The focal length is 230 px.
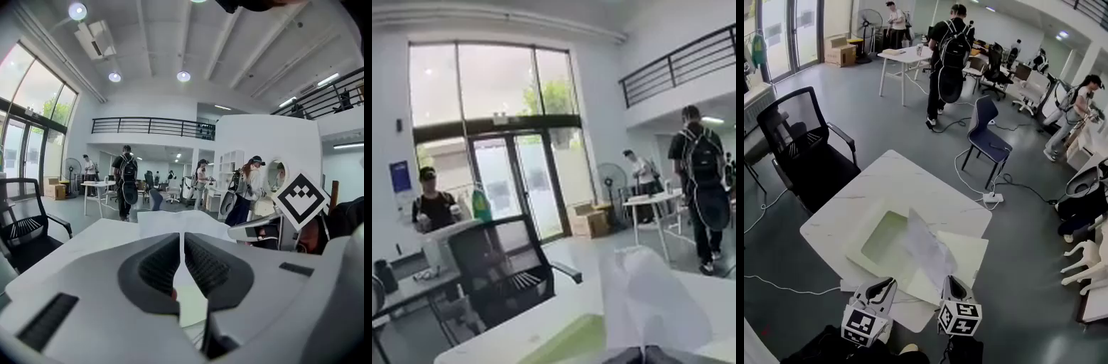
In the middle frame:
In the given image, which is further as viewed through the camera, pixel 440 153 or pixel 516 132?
pixel 516 132

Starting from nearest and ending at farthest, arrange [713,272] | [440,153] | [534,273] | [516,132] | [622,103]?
1. [534,273]
2. [713,272]
3. [440,153]
4. [516,132]
5. [622,103]

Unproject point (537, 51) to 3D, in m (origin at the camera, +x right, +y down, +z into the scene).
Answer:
(-0.546, -3.215, 5.922)

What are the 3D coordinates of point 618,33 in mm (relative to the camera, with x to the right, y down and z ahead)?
(1478, -4247, 6183)

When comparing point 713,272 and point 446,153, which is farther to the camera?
point 446,153

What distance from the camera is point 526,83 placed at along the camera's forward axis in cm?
572.0

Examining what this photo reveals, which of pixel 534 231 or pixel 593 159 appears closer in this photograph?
pixel 534 231

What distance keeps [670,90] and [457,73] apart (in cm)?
464.6

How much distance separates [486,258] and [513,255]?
0.512 ft

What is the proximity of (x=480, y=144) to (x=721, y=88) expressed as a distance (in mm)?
5063

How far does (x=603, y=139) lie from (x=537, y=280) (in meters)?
5.14

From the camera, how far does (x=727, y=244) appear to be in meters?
2.52

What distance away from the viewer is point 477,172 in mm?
5045

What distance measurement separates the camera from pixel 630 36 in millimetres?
6143

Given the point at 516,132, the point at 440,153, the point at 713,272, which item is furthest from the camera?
the point at 516,132

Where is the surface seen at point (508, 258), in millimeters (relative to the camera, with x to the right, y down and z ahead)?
(-292, 450, 1441)

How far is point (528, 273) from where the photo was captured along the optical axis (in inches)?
55.60

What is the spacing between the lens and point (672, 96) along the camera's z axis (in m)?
5.08

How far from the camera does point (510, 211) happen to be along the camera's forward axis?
17.109 ft

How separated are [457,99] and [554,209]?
121.97 inches

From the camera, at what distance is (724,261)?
2.09 meters

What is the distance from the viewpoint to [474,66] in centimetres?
520.5

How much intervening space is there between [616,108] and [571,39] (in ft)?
7.13
